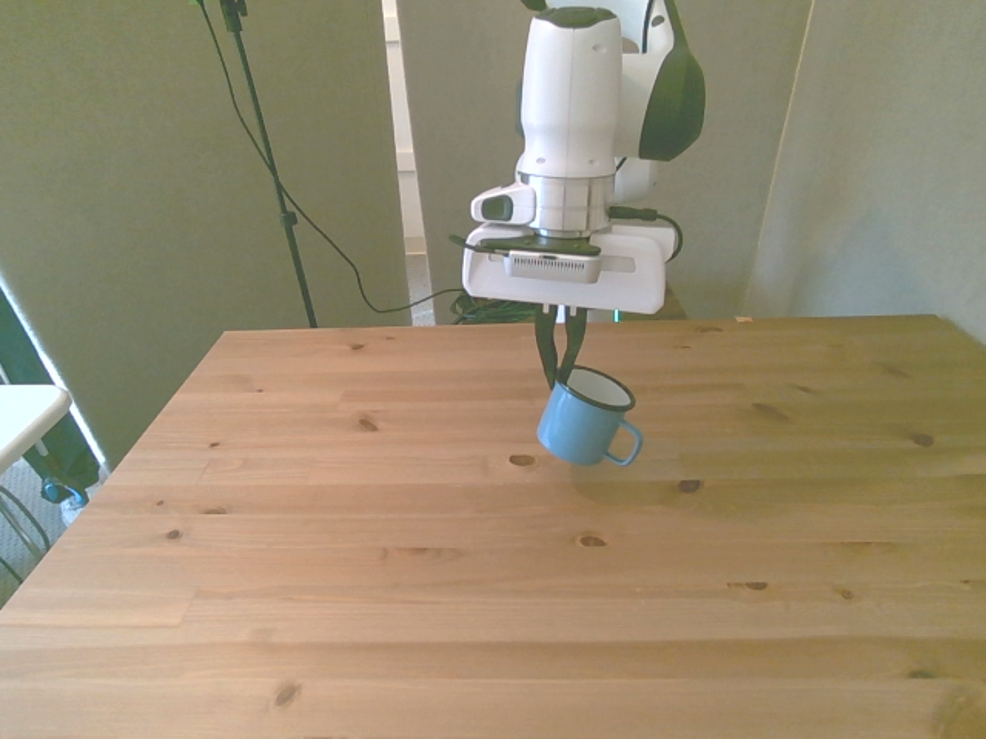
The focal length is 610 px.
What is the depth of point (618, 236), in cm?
55.4
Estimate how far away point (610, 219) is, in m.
0.562
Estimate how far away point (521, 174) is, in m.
0.551
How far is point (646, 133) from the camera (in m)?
0.575
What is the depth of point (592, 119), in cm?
50.2
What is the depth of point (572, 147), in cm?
51.3
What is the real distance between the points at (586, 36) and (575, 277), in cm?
20.3
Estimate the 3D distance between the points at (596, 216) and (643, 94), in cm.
12.7
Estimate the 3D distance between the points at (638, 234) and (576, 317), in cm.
10.2
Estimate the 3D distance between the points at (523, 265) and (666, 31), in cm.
28.0
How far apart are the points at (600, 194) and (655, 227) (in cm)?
6.2
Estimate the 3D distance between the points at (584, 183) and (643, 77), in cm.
13.0
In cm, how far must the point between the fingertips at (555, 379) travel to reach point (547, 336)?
5.6
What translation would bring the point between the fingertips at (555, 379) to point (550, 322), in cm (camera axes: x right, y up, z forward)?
-0.9, 5.8, -3.8
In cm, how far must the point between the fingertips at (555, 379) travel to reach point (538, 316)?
7.8
